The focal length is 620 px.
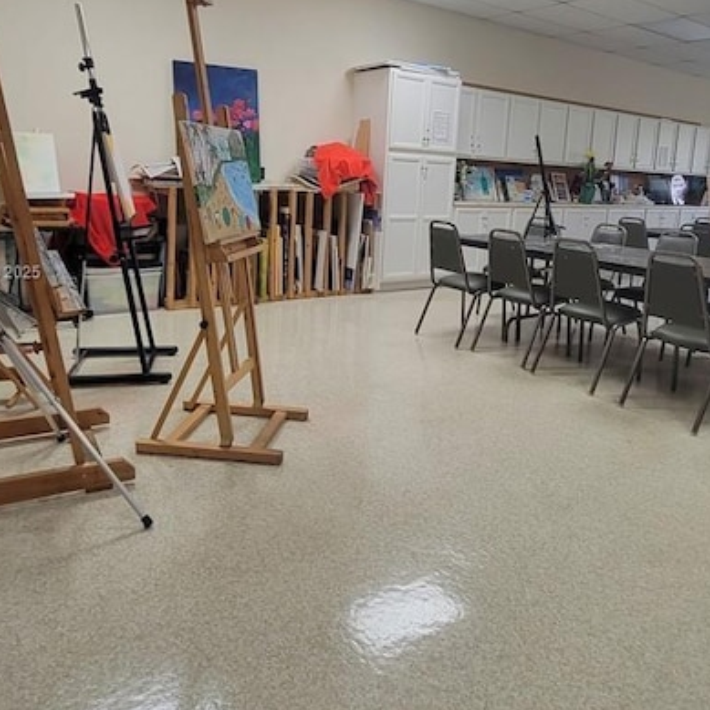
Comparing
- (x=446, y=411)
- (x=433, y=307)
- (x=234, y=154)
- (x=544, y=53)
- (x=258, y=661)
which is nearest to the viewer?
(x=258, y=661)

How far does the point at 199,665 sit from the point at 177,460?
1176mm

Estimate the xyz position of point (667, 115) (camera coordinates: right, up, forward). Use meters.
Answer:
(4.93, 3.77, 9.19)

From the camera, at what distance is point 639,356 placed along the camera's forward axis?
3.48 m

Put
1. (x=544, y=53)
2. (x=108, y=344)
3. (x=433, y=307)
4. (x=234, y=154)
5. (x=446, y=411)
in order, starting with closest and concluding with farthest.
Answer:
(x=234, y=154) → (x=446, y=411) → (x=108, y=344) → (x=433, y=307) → (x=544, y=53)

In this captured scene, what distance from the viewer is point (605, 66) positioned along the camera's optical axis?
8141mm

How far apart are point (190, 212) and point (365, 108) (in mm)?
4153

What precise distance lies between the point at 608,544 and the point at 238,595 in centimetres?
128

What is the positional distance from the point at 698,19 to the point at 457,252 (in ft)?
14.3

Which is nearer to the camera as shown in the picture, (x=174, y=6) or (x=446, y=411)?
(x=446, y=411)

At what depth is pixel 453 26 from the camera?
660 centimetres

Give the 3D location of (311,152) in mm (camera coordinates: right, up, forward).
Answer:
(-425, 1989, 5883)

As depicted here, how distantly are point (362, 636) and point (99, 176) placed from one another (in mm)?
4235

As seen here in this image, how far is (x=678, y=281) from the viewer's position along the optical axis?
3.25 m

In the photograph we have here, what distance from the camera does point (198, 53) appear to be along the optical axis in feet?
7.84

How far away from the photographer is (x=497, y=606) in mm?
1959

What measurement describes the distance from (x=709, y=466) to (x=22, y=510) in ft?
9.40

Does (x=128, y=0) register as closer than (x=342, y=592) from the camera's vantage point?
No

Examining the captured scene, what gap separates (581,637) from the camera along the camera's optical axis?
72.5 inches

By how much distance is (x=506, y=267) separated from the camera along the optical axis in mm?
4277

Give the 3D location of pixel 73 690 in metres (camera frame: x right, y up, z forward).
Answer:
(-0.68, -0.80, 1.67)

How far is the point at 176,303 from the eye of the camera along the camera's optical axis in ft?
17.5

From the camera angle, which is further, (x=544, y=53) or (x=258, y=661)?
(x=544, y=53)
